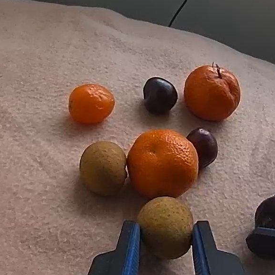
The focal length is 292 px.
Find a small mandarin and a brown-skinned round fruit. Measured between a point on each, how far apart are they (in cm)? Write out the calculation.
Small mandarin: at (92, 102), depth ≈ 16.3 cm
Brown-skinned round fruit: at (165, 227), depth ≈ 12.0 cm
Difference across the image ≈ 7.4 cm
Depth difference = 16.3 - 12.0 = 4.3 cm
Straight-line distance = sqrt(difference across the image^2 + depth difference^2) = sqrt(7.4^2 + 4.3^2) = 8.6 cm
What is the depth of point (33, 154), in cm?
14.7
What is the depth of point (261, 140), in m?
0.210
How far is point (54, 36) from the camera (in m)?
0.223
